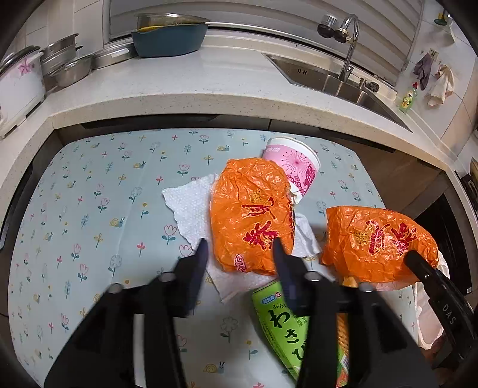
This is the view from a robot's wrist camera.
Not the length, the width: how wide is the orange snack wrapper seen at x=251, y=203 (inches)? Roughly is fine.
3 in, roughly.
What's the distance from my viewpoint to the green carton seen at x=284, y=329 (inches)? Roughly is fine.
About 5 in from the camera.
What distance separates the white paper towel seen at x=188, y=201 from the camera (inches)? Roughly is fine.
8 in.
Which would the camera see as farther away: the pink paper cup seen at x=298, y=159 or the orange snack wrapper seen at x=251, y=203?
The pink paper cup, it's more distant.
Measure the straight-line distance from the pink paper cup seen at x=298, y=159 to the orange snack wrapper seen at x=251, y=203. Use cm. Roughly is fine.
11 cm or so.
